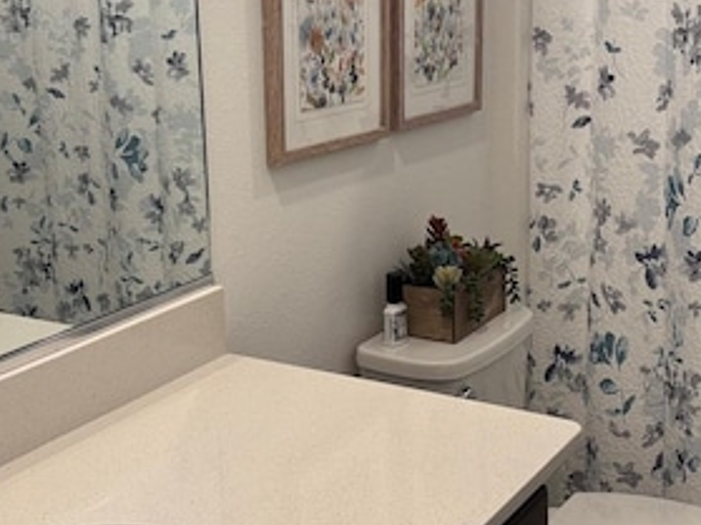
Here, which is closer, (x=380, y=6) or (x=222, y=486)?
(x=222, y=486)

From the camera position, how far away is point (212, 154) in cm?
172

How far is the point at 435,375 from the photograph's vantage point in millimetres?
2010

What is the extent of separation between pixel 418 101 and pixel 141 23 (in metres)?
0.71

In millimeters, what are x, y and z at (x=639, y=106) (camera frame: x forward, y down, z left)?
(2269, -301, -560)

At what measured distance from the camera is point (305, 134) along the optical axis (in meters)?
1.88

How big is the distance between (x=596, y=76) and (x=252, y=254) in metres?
0.88

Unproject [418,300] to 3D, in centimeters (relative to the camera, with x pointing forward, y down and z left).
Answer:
(209, 7, -12)

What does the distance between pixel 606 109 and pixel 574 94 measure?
0.07m

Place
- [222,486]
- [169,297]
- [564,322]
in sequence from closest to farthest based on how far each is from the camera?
[222,486] → [169,297] → [564,322]

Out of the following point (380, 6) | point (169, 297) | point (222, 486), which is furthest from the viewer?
point (380, 6)

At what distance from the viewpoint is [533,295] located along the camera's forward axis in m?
2.51

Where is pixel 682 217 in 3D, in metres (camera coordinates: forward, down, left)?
(2.27, -0.09, -0.64)

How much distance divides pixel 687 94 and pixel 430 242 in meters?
0.57

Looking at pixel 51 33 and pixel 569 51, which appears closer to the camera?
pixel 51 33

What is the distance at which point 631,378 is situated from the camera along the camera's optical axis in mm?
2406

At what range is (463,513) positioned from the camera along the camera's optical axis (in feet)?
4.11

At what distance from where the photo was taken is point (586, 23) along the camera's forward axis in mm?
2295

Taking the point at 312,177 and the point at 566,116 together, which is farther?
the point at 566,116

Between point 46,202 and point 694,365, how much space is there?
1.38 m

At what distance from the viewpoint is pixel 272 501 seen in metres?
1.30

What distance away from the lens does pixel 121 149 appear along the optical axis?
1.58 metres

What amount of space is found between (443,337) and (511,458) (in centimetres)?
71
